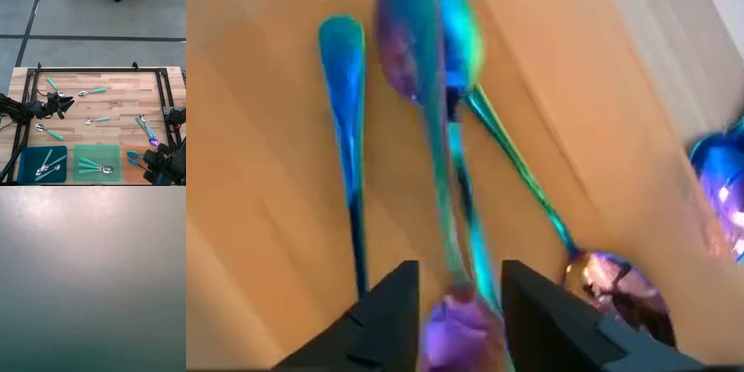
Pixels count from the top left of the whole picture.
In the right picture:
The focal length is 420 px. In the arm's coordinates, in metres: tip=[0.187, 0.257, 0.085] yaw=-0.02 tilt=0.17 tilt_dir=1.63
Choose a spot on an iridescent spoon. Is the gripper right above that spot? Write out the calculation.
Iridescent spoon: pixel (453, 260)
Going straight down, the gripper lands at: (456, 220)
Offset right in the picture ≈ -0.002 m
Offset up in the picture ≈ -0.020 m
Picture right, in the arm's axes = (cos(yaw), sin(yaw)) = (cos(-0.02), sin(-0.02)) = (1.000, -0.020)
Picture up, in the arm's axes = (-sin(yaw), cos(yaw)) = (0.020, 1.000)
Move = offset right × picture right + offset up × picture up = -0.002 × (1.000, -0.020) + (-0.020) × (0.020, 1.000) = (-0.002, -0.020) m
Goal = tip + move = (0.187, 0.257) + (-0.002, -0.020) = (0.185, 0.237) m
Length of the move = √((-0.002)² + (-0.020)²) = 0.02010 m
Lined up (within 0.02 m)? 0.02010 ≥ 0.02, so no
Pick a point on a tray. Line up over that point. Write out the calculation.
Tray: pixel (199, 186)
Going straight down, the gripper lands at: (456, 220)
Offset right in the picture ≈ -0.116 m
Offset up in the picture ≈ 0.014 m
Picture right, in the arm's axes = (cos(yaw), sin(yaw)) = (cos(-0.02), sin(-0.02)) = (1.000, -0.020)
Picture up, in the arm's axes = (-sin(yaw), cos(yaw)) = (0.020, 1.000)
Move = offset right × picture right + offset up × picture up = -0.116 × (1.000, -0.020) + 0.014 × (0.020, 1.000) = (-0.116, 0.016) m
Goal = tip + move = (0.187, 0.257) + (-0.116, 0.016) = (0.071, 0.273) m
Length of the move = √((-0.116)² + 0.016²) = 0.117 m
Lined up already (within 0.02 m)? 0.117 ≥ 0.02, so no
